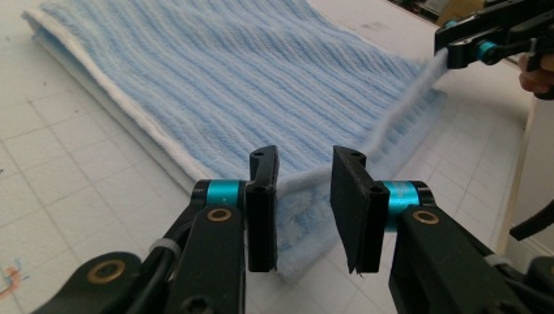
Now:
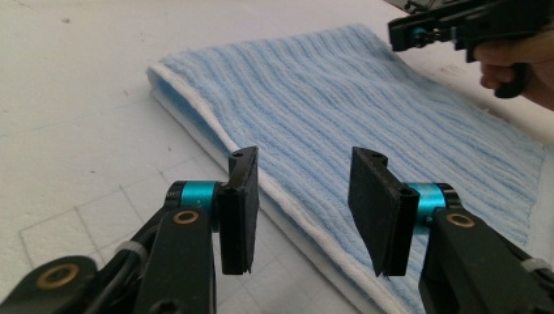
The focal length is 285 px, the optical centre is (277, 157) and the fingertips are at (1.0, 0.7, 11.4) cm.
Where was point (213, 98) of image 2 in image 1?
[85, 35]
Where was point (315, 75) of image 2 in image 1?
[217, 17]
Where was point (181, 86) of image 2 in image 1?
[52, 25]
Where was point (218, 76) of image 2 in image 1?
[99, 17]
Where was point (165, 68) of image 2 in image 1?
[40, 11]
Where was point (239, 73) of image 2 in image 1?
[127, 17]
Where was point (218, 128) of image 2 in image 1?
[89, 63]
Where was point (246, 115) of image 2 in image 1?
[127, 54]
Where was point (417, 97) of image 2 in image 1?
[335, 49]
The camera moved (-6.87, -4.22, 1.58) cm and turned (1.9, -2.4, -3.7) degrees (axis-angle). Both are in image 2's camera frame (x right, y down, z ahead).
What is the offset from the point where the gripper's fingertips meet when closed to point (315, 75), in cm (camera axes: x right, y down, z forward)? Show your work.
In image 1: (217, 17)
Lens distortion: small
Corrected for the turn = (217, 17) rotated by (-1.9, 2.4, 3.7) degrees = (239, 26)
Parallax in x = 239 − 315 = -76 px
Pixels from centre = 239 − 277 = -38 px
Depth = (focal length × move right − pixels from centre × move ahead) / parallax = (285 × (-6.87) − (-38) × 1.58) / (-76) = (-1957.95 − (-60.04)) / (-76) = -1897.91 / (-76) = 25.0 cm
Right of the camera = (x − centre x) × depth / focal length = (315 − 277) × 25.0 / 285 = 3.3 cm
Down from the camera = (y − centre y) × depth / focal length = (75 − 157) × 25.0 / 285 = -7.2 cm
Offset = (right, down, depth) − fingertips = (3.3, -7.2, 25.0) − (1.0, 0.7, 11.4) = (2.3, -7.9, 13.6) cm
Would closing now pinch that exact spot? no
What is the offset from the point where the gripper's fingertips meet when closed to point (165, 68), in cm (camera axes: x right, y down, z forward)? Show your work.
In image 1: (40, 11)
Lens distortion: small
Corrected for the turn = (40, 11) rotated by (-1.9, 2.4, 3.7) degrees = (72, 13)
Parallax in x = 72 − 165 = -93 px
Pixels from centre = 72 − 277 = -205 px
Depth = (focal length × move right − pixels from centre × move ahead) / parallax = (285 × (-6.87) − (-205) × 1.58) / (-93) = (-1957.95 − (-323.9)) / (-93) = -1634.05 / (-93) = 17.6 cm
Right of the camera = (x − centre x) × depth / focal length = (165 − 277) × 17.6 / 285 = -6.9 cm
Down from the camera = (y − centre y) × depth / focal length = (68 − 157) × 17.6 / 285 = -5.5 cm
Offset = (right, down, depth) − fingertips = (-6.9, -5.5, 17.6) − (1.0, 0.7, 11.4) = (-7.9, -6.2, 6.2) cm
Would closing now pinch that exact spot? no
